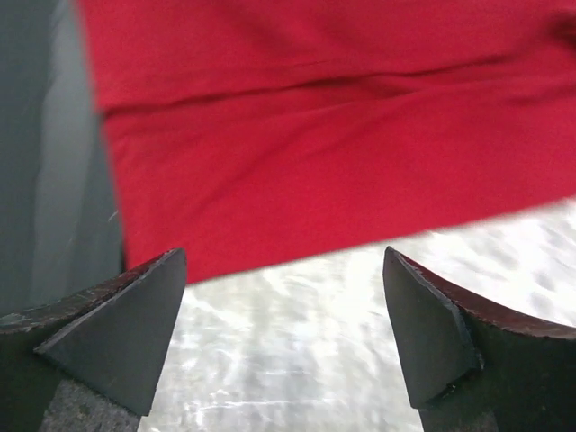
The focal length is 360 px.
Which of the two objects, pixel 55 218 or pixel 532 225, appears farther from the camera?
pixel 532 225

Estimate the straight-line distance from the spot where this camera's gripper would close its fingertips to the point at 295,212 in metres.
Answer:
0.122

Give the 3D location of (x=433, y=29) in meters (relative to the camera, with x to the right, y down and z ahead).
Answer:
(0.110, -0.148, 0.280)

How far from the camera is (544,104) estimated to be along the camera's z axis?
0.282 meters

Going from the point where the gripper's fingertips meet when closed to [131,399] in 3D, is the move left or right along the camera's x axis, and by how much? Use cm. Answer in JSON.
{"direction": "left", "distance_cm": 4.2}

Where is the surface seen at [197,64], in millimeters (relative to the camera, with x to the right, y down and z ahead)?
(-74, -114, 268)

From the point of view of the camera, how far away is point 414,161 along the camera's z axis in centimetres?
27.6

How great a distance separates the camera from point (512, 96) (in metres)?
0.281

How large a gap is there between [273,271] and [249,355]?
0.218 ft

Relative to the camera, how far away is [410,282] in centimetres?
11.1

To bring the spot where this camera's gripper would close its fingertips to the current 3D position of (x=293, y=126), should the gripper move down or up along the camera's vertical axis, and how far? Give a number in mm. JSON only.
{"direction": "up", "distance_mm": 86}

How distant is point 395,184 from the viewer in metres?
0.274

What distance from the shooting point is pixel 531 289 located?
0.281m

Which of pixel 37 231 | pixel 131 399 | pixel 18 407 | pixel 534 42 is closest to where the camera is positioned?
pixel 18 407

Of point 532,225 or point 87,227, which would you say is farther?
point 532,225

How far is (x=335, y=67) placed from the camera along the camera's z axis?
27.4 cm

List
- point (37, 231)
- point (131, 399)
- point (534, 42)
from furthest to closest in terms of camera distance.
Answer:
point (534, 42), point (37, 231), point (131, 399)

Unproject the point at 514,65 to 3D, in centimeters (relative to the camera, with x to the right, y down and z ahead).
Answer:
(17.6, -12.0, 28.2)

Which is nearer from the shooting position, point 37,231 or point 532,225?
point 37,231

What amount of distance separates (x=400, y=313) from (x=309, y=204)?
155 mm

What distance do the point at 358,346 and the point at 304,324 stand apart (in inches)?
1.78

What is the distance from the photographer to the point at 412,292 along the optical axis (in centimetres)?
10.9

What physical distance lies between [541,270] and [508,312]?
0.821 ft

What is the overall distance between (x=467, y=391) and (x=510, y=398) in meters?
0.014

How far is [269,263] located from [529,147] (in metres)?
0.227

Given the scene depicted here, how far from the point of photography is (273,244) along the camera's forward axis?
10.52 inches

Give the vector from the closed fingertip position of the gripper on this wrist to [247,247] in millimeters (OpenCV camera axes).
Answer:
(-30, 7, 117)
